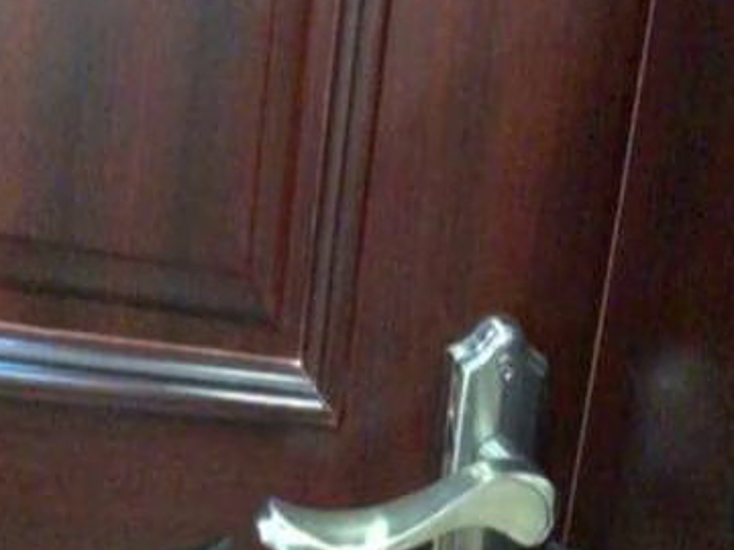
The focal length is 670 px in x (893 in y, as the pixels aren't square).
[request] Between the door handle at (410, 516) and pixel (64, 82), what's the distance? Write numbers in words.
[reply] seventeen centimetres
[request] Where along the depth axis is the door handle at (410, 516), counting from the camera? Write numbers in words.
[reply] twenty-four centimetres
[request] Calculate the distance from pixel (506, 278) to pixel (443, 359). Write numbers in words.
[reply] four centimetres
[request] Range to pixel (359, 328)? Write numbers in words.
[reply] twenty-eight centimetres
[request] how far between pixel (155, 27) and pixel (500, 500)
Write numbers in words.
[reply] eighteen centimetres
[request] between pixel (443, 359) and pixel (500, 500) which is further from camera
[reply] pixel (443, 359)
